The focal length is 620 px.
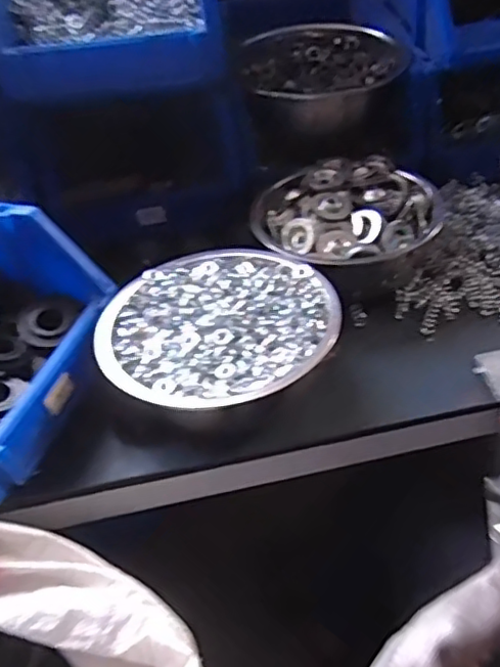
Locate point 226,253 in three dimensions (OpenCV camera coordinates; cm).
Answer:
(-2.0, -7.2, 56.9)

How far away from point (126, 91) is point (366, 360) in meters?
0.34

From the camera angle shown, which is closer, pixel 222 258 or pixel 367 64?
pixel 222 258

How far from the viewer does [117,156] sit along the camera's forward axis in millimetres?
666

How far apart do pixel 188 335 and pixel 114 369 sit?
6.2cm

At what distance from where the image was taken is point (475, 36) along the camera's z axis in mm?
614

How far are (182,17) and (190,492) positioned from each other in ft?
1.40

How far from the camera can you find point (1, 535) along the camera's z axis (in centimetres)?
40.9

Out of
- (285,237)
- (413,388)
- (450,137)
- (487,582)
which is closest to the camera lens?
(487,582)

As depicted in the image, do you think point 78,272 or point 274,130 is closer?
point 78,272

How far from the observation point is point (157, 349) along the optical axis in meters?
0.48

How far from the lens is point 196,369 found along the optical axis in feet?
1.54

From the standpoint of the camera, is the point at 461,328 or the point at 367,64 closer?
the point at 461,328

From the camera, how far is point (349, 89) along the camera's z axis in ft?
2.07

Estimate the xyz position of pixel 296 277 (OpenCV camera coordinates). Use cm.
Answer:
(4.0, -4.7, 52.4)

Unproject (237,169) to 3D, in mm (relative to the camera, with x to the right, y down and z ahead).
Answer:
(-11, -175, 675)

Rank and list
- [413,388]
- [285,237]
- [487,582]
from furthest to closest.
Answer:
[285,237]
[413,388]
[487,582]

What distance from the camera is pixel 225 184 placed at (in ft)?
2.24

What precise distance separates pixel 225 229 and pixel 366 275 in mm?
193

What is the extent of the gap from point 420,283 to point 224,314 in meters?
0.22

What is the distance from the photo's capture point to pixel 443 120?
66.2 centimetres

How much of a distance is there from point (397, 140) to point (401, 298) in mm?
231

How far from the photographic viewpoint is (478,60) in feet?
2.04
